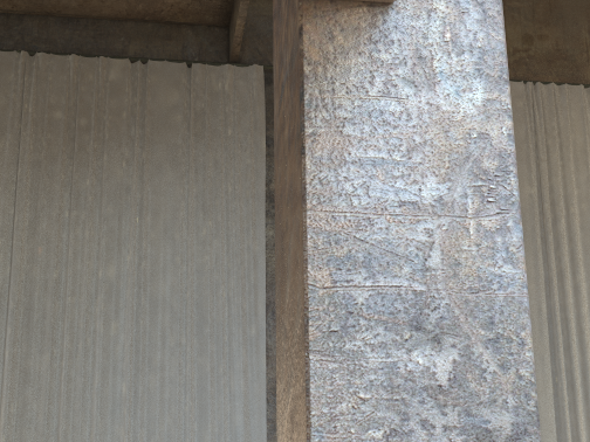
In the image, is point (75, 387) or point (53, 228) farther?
point (53, 228)

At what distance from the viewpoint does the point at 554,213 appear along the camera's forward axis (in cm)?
1340

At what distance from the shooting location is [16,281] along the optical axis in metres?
11.8

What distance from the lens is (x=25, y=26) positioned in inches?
533

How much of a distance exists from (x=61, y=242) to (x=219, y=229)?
1905 mm

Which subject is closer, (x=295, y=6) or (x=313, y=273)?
(x=313, y=273)

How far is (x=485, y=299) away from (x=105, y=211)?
9529mm

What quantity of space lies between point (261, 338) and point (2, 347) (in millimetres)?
3011

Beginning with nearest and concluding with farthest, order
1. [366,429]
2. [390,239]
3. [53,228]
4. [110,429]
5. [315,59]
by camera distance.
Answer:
[366,429] < [390,239] < [315,59] < [110,429] < [53,228]

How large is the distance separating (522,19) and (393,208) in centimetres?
1204

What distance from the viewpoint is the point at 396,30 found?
3691 millimetres

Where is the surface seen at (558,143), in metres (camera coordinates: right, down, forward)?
(3.39, -0.97, 13.87)

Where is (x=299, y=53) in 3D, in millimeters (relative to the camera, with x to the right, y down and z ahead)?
(9, -562, 3617)

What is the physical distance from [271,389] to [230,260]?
1.65 meters

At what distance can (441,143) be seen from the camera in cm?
353

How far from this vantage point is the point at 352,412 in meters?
3.08

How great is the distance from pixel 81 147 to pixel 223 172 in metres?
1.77

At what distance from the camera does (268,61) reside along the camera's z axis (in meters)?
13.9

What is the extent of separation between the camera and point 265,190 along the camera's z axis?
12.9 metres

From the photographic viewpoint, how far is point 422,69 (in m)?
3.64

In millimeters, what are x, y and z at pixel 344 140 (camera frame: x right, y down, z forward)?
(160, -258, 3475)

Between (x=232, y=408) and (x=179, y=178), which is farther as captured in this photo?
(x=179, y=178)

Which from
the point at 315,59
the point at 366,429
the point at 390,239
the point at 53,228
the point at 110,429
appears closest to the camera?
the point at 366,429
